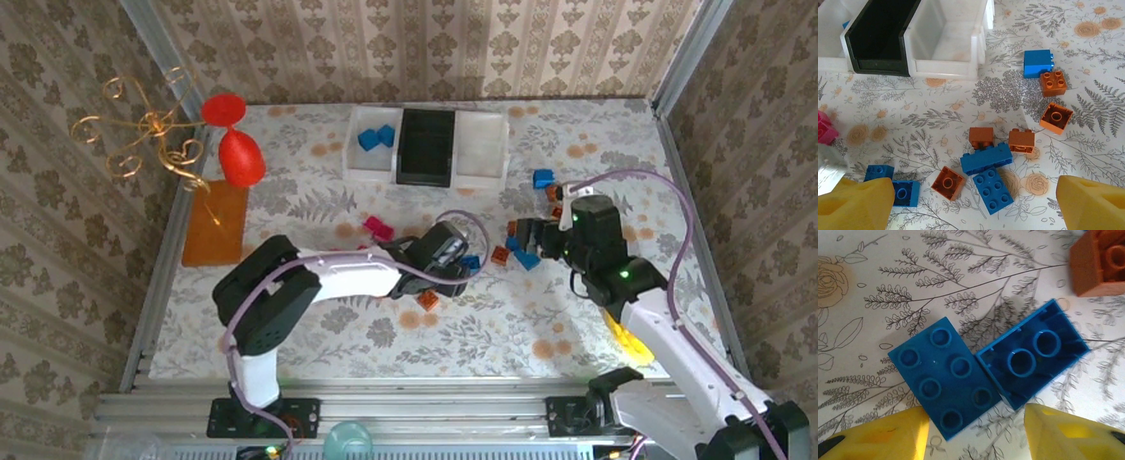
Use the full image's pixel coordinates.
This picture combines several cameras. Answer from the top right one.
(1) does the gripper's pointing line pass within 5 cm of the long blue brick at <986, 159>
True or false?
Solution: False
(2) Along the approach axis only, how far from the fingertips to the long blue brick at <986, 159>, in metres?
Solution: 0.117 m
